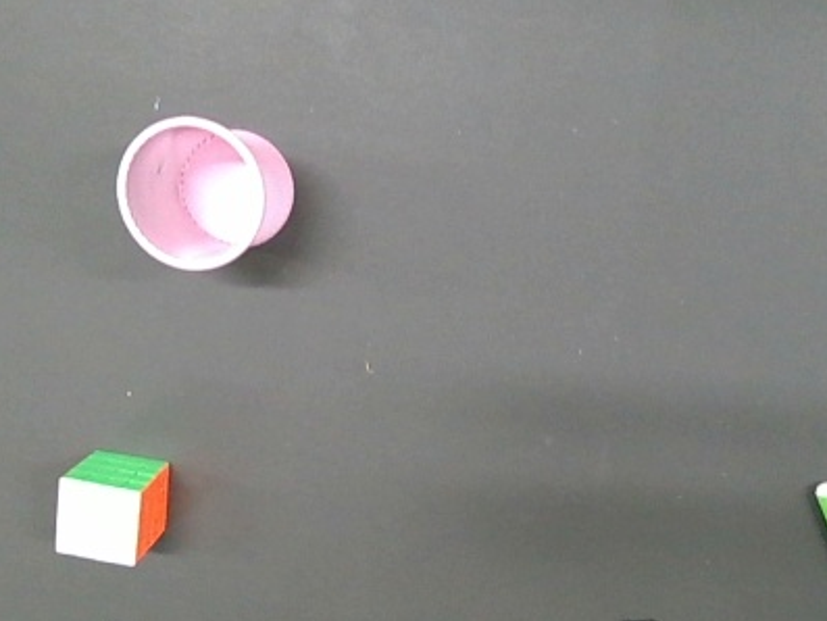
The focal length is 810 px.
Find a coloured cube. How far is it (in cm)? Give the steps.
Position in the image: (113, 492)
Endpoints: (58, 500), (166, 515)
Size in pixels = √((166 − 58)² + (515 − 500)²) = 109 px
Actual size ≈ 7.9 cm
Depth = focal length × actual size / size in pixels = 810 × 7.9 / 109 = 58.7 cm
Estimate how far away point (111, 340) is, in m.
0.614
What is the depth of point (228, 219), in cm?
58.0
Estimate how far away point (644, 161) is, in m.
0.558
